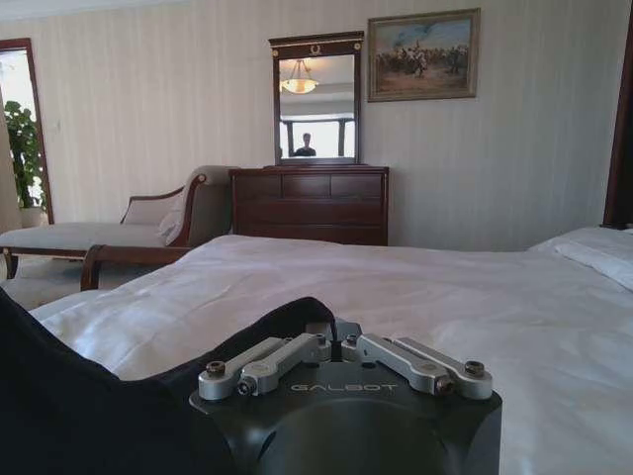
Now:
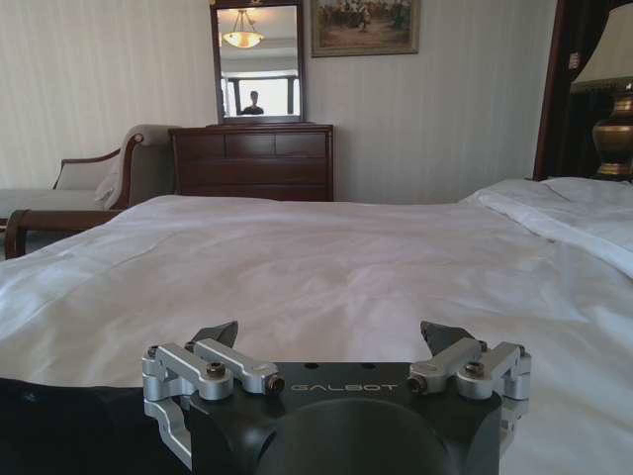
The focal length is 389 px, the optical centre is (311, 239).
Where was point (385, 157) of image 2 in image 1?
[440, 200]
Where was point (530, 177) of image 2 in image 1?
[602, 224]
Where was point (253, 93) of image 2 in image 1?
[306, 135]
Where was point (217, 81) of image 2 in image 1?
[275, 125]
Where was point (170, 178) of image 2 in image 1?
[227, 216]
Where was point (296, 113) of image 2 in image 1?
[349, 155]
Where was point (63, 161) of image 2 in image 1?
[131, 198]
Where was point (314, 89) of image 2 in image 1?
[369, 132]
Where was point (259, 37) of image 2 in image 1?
[314, 83]
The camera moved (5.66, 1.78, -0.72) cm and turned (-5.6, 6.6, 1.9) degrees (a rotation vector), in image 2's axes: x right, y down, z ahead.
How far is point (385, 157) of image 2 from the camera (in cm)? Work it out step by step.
In image 1: (440, 200)
Lens distortion: small
Corrected for the turn = (440, 200) rotated by (5.6, -6.6, -1.9) degrees = (391, 159)
Disparity in x = 391 − 385 = 6 px, too small to triangulate
Depth ≈ 309.1 cm
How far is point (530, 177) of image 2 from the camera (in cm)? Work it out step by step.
In image 1: (602, 224)
Lens distortion: small
Corrected for the turn = (602, 224) rotated by (5.6, -6.6, -1.9) degrees = (538, 180)
Disparity in x = 538 − 530 = 8 px, too small to triangulate
Depth ≈ 302.0 cm
